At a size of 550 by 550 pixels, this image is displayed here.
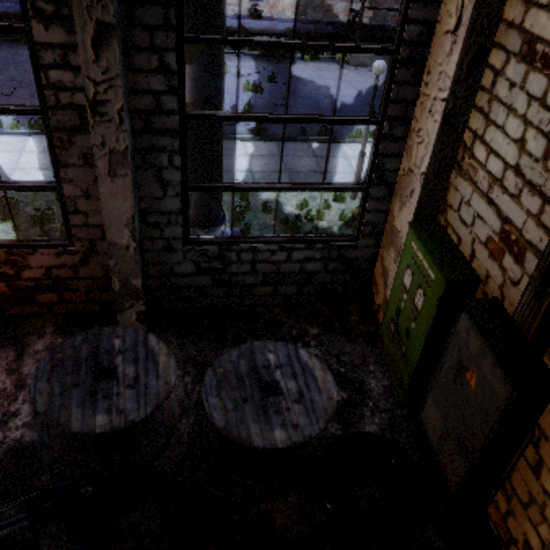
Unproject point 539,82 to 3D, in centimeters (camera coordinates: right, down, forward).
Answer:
(276, -200, 540)

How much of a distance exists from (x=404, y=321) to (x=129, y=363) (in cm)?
391

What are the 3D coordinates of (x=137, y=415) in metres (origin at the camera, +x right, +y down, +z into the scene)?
(-1.46, 1.51, 5.57)

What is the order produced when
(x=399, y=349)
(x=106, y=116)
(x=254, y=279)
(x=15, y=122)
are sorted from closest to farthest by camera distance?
(x=106, y=116) < (x=399, y=349) < (x=254, y=279) < (x=15, y=122)

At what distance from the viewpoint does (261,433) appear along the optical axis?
18.3ft

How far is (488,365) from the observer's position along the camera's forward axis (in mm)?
5509

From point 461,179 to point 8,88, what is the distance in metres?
16.1

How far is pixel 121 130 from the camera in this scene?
618 centimetres

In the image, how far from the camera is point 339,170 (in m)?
14.9

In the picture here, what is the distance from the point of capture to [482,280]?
6369mm

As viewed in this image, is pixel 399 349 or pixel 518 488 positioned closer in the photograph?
pixel 518 488

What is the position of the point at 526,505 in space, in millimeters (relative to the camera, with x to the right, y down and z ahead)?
(2844, 2609, 5735)

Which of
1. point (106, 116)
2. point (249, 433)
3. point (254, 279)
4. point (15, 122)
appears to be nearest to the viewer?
point (249, 433)

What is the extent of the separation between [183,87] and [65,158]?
1.86 meters

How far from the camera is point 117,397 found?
5735 millimetres

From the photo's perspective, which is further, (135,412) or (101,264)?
(101,264)

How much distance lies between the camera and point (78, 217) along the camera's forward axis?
7679 millimetres

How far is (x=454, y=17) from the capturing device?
628 centimetres

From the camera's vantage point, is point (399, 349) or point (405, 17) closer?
point (405, 17)

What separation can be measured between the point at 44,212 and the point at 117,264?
5.15 metres

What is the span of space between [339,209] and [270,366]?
7.58 m

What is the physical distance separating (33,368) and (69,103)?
12.4 feet

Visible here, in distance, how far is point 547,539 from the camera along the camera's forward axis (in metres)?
5.40
